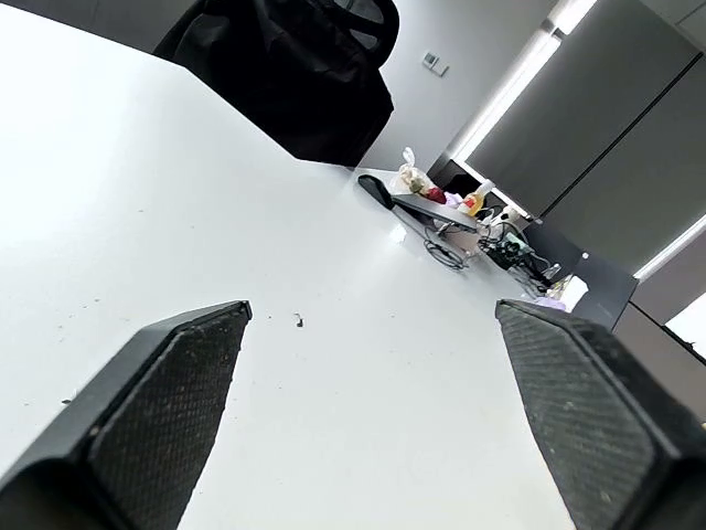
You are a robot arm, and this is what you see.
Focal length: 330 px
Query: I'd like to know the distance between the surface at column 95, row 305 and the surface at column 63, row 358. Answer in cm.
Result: I'd say 3 cm.
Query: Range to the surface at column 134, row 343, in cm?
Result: That's 6 cm.
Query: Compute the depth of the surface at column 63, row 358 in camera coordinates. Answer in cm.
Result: 14 cm from the camera.
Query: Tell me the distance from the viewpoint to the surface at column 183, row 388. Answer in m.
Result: It's 0.07 m away.
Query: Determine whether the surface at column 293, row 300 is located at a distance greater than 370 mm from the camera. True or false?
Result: false
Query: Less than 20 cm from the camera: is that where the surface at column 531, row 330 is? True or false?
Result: true
